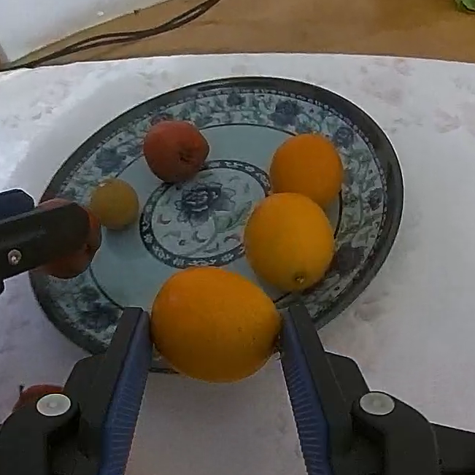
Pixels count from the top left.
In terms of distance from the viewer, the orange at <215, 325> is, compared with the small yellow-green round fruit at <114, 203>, closer.
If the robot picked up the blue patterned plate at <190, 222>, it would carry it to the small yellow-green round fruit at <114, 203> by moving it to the left in the frame.
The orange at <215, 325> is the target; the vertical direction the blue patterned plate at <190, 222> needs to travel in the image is down.
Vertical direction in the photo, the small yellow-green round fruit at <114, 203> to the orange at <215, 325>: down.
